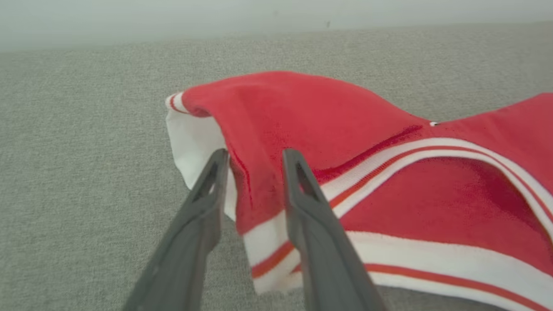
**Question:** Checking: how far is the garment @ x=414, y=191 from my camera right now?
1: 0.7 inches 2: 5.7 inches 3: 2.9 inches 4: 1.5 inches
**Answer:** 2

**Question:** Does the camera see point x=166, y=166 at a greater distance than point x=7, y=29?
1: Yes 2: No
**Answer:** 2

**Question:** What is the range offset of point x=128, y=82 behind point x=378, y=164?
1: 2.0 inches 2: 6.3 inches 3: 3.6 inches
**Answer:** 3

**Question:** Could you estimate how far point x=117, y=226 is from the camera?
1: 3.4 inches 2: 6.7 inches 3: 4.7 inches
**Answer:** 2

